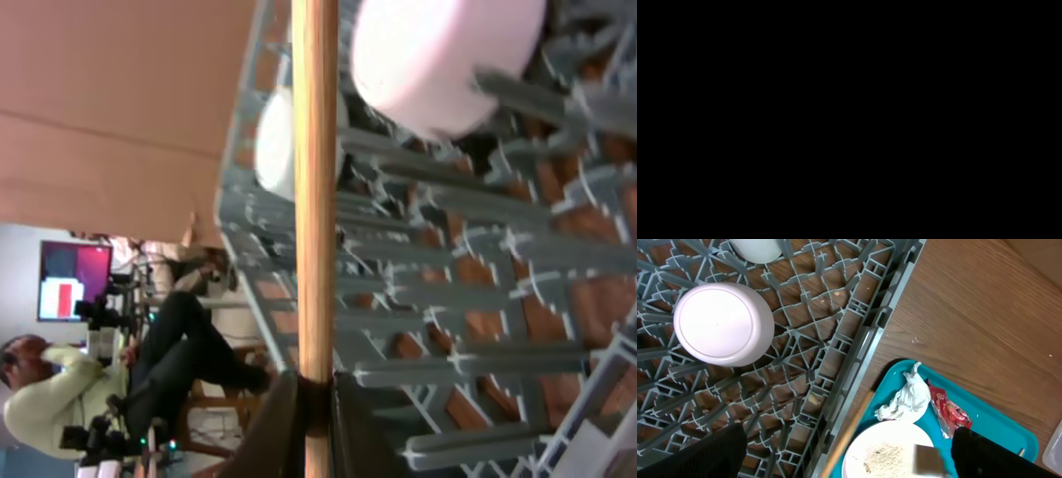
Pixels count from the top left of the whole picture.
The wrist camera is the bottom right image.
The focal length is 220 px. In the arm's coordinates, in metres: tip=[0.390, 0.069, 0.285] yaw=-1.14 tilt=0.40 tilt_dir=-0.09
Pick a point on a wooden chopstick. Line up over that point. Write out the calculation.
Wooden chopstick: at (848, 432)
Where the gripper would land: (815, 361)
Gap right in the picture ≈ 0.060 m
Gap up in the picture ≈ -0.135 m
Picture right, in the arm's axes = (cos(yaw), sin(yaw)) = (cos(-1.14), sin(-1.14)) = (0.418, -0.909)
Picture up, in the arm's axes = (-sin(yaw), cos(yaw)) = (0.909, 0.418)
Move = gap right × picture right + gap up × picture up = 0.060 × (0.418, -0.909) + (-0.135) × (0.909, 0.418) = (-0.098, -0.111) m
Goal = tip + move = (0.390, 0.069) + (-0.098, -0.111) = (0.292, -0.042) m
Length of the move = √((-0.098)² + (-0.111)²) = 0.148 m
Lined up before the move (within 0.02 m)? 0.148 ≥ 0.02, so no
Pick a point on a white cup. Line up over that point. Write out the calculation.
White cup: at (724, 324)
Where the gripper would land: (815, 361)
Gap right in the picture ≈ -0.112 m
Gap up in the picture ≈ 0.057 m
Picture right, in the arm's axes = (cos(yaw), sin(yaw)) = (cos(-1.14), sin(-1.14)) = (0.418, -0.909)
Picture up, in the arm's axes = (-sin(yaw), cos(yaw)) = (0.909, 0.418)
Move = gap right × picture right + gap up × picture up = -0.112 × (0.418, -0.909) + 0.057 × (0.909, 0.418) = (0.005, 0.126) m
Goal = tip + move = (0.390, 0.069) + (0.005, 0.126) = (0.395, 0.195) m
Length of the move = √(0.005² + 0.126²) = 0.126 m
Lined up before the move (within 0.02 m)? 0.126 ≥ 0.02, so no
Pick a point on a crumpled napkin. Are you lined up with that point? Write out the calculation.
Crumpled napkin: at (906, 401)
Where the gripper would land: (815, 361)
Gap right in the picture ≈ 0.162 m
Gap up in the picture ≈ -0.076 m
Picture right, in the arm's axes = (cos(yaw), sin(yaw)) = (cos(-1.14), sin(-1.14)) = (0.418, -0.909)
Picture up, in the arm's axes = (-sin(yaw), cos(yaw)) = (0.909, 0.418)
Move = gap right × picture right + gap up × picture up = 0.162 × (0.418, -0.909) + (-0.076) × (0.909, 0.418) = (-0.001, -0.179) m
Goal = tip + move = (0.390, 0.069) + (-0.001, -0.179) = (0.389, -0.110) m
Length of the move = √((-0.001)² + (-0.179)²) = 0.179 m
Lined up (within 0.02 m)? 0.179 ≥ 0.02, so no
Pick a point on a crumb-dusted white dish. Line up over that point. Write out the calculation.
Crumb-dusted white dish: at (886, 451)
Where the gripper would land: (815, 361)
Gap right in the picture ≈ 0.133 m
Gap up in the picture ≈ -0.178 m
Picture right, in the arm's axes = (cos(yaw), sin(yaw)) = (cos(-1.14), sin(-1.14)) = (0.418, -0.909)
Picture up, in the arm's axes = (-sin(yaw), cos(yaw)) = (0.909, 0.418)
Move = gap right × picture right + gap up × picture up = 0.133 × (0.418, -0.909) + (-0.178) × (0.909, 0.418) = (-0.106, -0.195) m
Goal = tip + move = (0.390, 0.069) + (-0.106, -0.195) = (0.284, -0.126) m
Length of the move = √((-0.106)² + (-0.195)²) = 0.222 m
Lined up before the move (within 0.02 m)? 0.222 ≥ 0.02, so no
